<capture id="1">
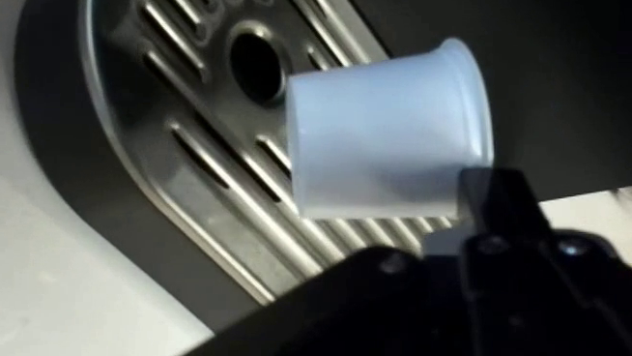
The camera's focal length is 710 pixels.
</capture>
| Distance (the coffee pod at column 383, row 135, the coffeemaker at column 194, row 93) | 6.1 cm. |
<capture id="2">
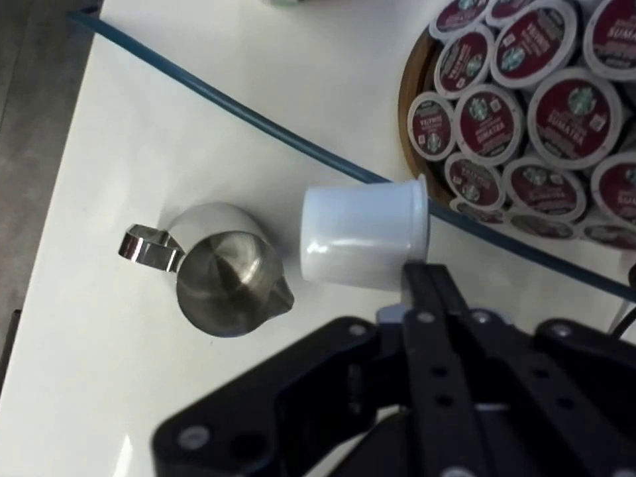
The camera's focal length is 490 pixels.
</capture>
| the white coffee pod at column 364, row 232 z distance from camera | 17.4 cm. |
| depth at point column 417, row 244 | 17.1 cm. |
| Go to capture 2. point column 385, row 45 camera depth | 38.7 cm. |
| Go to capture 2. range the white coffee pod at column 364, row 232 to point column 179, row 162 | 21.8 cm. |
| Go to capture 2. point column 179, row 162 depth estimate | 35.1 cm. |
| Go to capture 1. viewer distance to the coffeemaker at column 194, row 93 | 20.2 cm. |
